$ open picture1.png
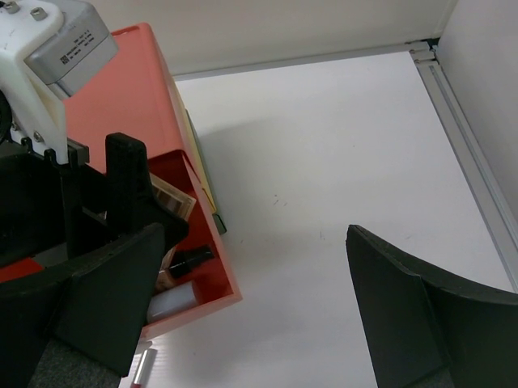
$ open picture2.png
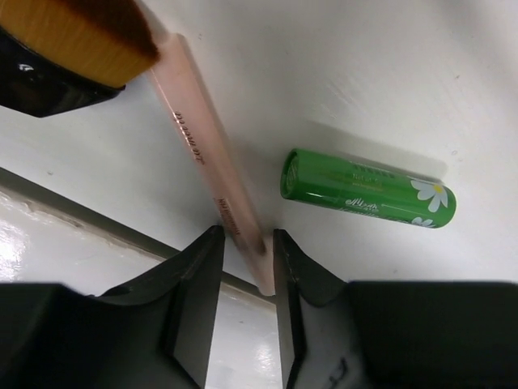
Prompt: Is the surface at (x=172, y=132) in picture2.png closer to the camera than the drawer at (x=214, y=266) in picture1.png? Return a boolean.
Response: true

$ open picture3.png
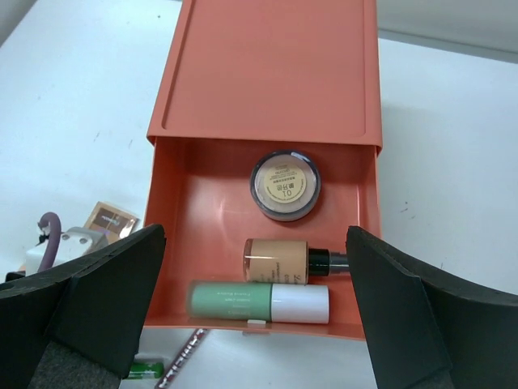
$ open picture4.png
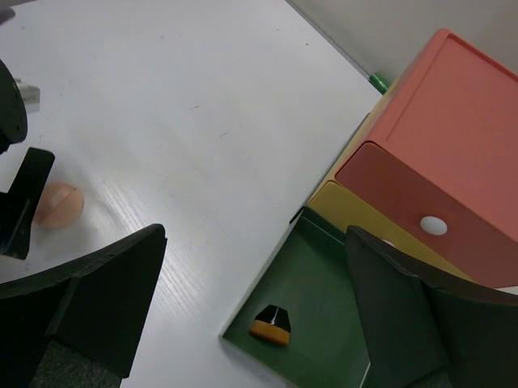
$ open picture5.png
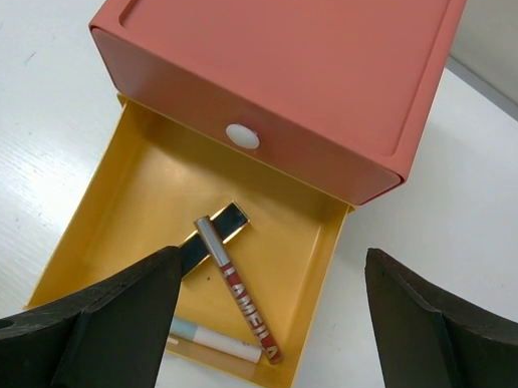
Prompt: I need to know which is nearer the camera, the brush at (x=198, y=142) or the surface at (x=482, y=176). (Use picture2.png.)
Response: brush at (x=198, y=142)

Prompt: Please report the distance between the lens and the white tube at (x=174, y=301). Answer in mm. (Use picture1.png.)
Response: 273

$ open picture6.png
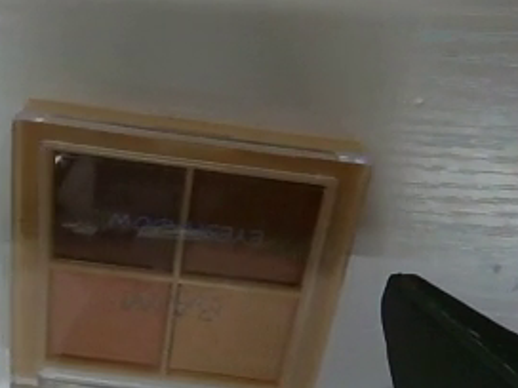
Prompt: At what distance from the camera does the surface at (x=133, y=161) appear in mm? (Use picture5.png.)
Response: 339

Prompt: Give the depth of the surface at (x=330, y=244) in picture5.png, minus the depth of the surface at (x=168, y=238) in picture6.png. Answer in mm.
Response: 151

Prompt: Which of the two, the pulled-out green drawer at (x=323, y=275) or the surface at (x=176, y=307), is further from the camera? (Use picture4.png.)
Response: pulled-out green drawer at (x=323, y=275)

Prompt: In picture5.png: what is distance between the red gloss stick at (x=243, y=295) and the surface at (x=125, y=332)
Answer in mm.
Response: 209

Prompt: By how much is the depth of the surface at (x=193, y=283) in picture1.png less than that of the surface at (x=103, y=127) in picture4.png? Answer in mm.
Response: 157

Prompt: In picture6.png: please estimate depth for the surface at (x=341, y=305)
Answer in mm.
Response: 169

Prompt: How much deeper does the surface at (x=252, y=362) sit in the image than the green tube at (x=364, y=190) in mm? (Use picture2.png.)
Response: 137

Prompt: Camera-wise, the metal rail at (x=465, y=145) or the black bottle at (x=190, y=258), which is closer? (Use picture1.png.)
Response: black bottle

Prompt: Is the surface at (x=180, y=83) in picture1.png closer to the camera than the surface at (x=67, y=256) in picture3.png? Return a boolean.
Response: false

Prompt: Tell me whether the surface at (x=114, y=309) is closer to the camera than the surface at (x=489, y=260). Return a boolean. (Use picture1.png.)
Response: true

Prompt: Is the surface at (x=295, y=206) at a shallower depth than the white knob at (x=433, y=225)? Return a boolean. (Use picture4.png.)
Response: false

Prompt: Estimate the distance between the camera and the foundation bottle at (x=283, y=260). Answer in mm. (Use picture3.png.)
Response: 254

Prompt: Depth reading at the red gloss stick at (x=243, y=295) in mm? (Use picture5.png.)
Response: 305

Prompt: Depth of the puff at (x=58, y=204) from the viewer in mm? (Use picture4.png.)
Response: 378

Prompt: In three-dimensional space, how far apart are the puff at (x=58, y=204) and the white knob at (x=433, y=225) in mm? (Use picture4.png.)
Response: 408

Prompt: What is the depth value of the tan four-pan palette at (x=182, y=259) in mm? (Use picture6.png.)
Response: 155

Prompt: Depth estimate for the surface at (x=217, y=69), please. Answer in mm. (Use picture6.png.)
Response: 140

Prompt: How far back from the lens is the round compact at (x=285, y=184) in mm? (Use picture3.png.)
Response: 278

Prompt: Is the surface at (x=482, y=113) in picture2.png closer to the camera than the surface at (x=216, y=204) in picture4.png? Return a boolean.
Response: true

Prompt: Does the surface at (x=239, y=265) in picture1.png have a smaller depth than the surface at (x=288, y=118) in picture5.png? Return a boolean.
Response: false

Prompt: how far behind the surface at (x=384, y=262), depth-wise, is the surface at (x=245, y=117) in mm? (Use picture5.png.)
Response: 109

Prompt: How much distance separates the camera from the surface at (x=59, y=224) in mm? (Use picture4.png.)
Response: 372

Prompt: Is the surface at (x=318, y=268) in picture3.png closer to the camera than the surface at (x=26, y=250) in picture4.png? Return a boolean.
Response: true

